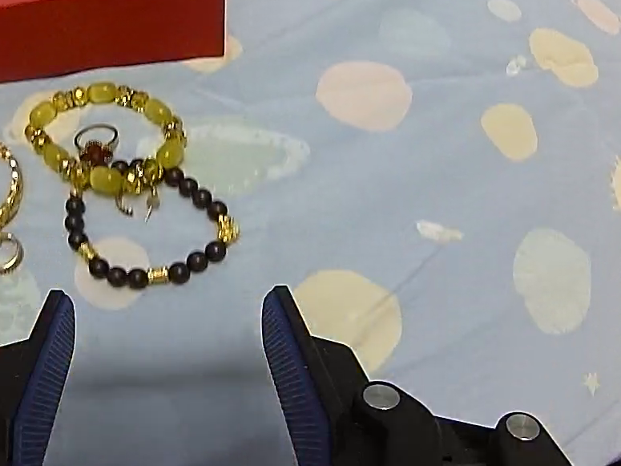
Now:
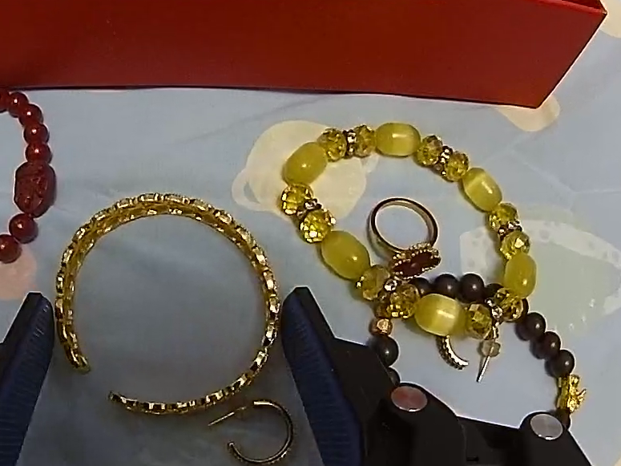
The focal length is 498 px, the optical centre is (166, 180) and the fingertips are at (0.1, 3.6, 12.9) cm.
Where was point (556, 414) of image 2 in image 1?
[217, 244]
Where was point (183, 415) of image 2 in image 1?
out of view
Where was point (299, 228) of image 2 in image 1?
[35, 148]
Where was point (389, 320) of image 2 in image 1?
[80, 189]
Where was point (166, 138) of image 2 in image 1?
out of view
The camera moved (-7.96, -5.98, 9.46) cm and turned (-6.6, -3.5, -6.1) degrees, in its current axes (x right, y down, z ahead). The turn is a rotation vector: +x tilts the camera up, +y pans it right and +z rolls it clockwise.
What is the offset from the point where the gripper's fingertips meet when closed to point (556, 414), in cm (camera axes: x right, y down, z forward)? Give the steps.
In image 1: (217, 244)
Lens distortion: too large to triangulate
Depth by eye ~ 9.6 cm
Right of the camera ~ 11.0 cm
Down from the camera ~ 6.6 cm
Offset = (right, down, depth) - fingertips = (11.0, 6.6, 9.6) - (0.1, 3.6, 12.9) = (10.9, 3.0, -3.3) cm
Is that point where the fingertips would close? no
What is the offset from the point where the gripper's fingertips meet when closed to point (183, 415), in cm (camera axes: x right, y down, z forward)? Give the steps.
In image 1: out of view, so can't triangulate
Depth by eye ~ 11.2 cm
Right of the camera ~ 0.4 cm
Down from the camera ~ 5.7 cm
Offset = (right, down, depth) - fingertips = (0.4, 5.7, 11.2) - (0.1, 3.6, 12.9) = (0.3, 2.1, -1.7) cm
Is that point where the fingertips would close? maybe
